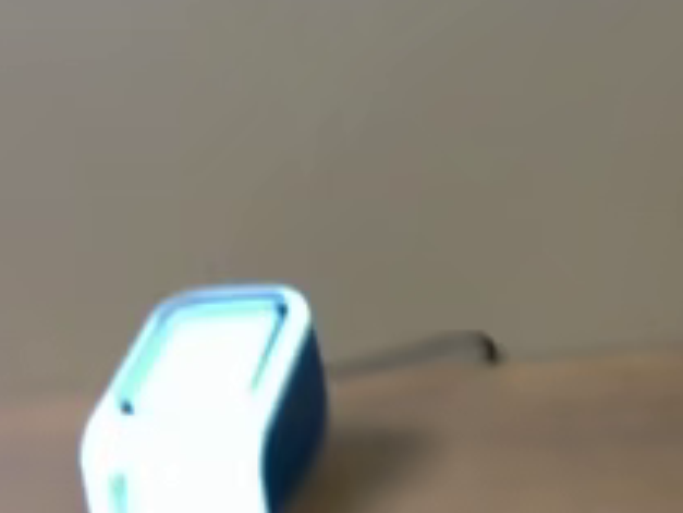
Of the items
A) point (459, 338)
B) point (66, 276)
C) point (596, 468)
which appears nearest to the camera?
point (596, 468)

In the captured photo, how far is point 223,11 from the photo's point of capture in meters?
0.621

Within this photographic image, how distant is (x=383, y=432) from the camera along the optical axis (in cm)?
59.6

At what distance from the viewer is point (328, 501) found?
0.541 m

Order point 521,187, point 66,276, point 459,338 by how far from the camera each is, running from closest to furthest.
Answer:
1. point 521,187
2. point 459,338
3. point 66,276

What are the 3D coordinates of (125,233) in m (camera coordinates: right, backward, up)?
(-0.125, -0.689, 0.014)

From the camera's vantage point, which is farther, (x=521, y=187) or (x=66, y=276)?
(x=66, y=276)

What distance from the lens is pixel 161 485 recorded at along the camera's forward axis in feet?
1.674

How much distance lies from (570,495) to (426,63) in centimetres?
25.3

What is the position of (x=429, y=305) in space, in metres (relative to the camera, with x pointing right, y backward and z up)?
(0.056, -0.653, -0.030)

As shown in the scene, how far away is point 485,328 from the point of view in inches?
25.52

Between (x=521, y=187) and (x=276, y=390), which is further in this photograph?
(x=521, y=187)

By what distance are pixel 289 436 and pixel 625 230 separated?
22.5 centimetres

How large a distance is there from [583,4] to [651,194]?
0.115 m

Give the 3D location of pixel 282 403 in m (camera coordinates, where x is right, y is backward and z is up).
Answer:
(-0.025, -0.521, -0.070)

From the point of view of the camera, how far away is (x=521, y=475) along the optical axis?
52.0 cm

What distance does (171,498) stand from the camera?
1.674 feet

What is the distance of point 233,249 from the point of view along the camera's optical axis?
674 mm

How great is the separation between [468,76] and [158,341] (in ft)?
0.711

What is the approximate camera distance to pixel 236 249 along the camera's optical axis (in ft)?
2.210

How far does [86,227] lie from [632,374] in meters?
0.342

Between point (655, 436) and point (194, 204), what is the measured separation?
12.18 inches
